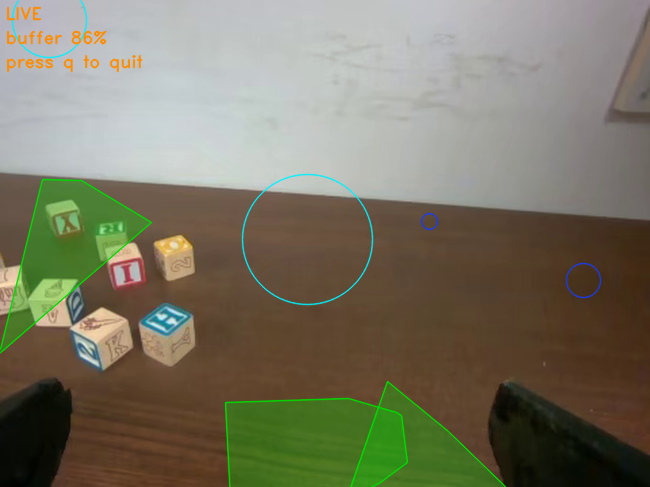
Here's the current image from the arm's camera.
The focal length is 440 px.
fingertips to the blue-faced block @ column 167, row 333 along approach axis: 192 mm.
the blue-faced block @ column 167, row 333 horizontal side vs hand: Left.
